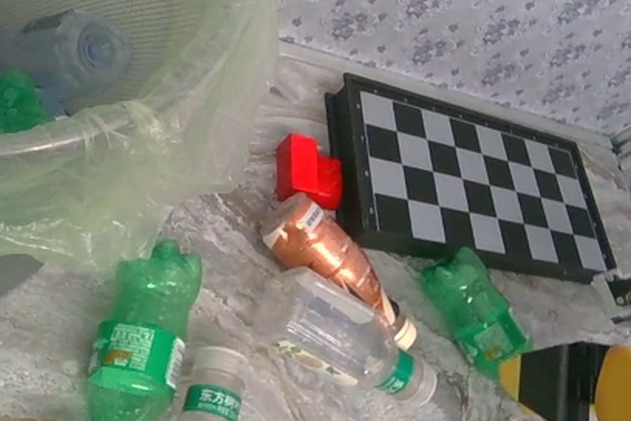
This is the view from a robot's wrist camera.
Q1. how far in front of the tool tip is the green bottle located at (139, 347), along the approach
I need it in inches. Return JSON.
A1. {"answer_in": 9.1}

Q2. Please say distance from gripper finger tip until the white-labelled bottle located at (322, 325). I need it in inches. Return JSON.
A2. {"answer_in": 15.0}

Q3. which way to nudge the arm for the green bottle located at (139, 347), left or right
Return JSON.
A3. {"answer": "left"}

